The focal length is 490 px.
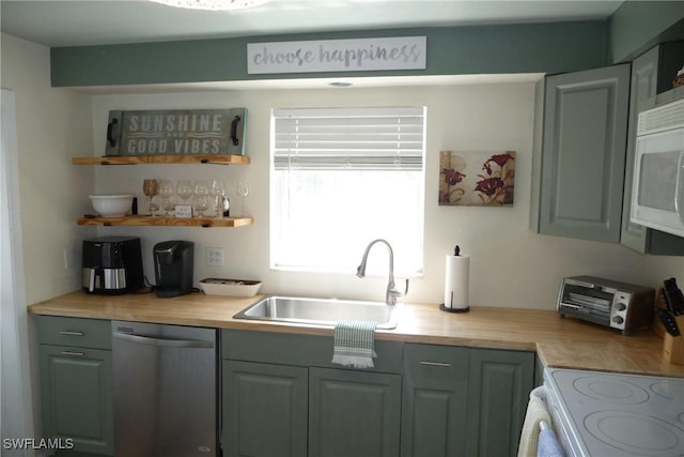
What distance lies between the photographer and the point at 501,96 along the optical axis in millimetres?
2590

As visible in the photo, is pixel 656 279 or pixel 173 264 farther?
pixel 173 264

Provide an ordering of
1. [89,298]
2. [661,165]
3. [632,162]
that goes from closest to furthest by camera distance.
[661,165] → [632,162] → [89,298]

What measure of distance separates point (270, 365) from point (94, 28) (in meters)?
1.85

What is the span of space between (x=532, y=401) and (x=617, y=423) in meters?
0.33

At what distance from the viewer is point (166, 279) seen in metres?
2.83

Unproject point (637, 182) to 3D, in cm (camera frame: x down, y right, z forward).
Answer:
(-16, 103, 170)

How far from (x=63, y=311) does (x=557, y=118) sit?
2.63 meters

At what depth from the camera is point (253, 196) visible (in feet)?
9.59

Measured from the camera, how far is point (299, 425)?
234 centimetres

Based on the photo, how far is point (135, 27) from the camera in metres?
2.37

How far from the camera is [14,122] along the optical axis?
8.14 feet

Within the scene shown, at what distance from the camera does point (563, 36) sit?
222cm

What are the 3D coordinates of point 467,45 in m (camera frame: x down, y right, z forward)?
(-0.86, 0.59, 2.30)

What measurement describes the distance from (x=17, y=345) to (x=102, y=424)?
0.60 meters

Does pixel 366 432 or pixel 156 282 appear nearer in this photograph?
pixel 366 432

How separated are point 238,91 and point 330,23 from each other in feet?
2.69

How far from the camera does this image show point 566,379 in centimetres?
173

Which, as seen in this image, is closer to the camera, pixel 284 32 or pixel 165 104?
pixel 284 32

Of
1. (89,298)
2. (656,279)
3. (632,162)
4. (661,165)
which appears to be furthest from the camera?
(89,298)

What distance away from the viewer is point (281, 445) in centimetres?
236

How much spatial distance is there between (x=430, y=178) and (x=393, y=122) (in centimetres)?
38

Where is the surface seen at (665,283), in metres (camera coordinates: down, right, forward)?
(0.22, 1.29, 1.95)
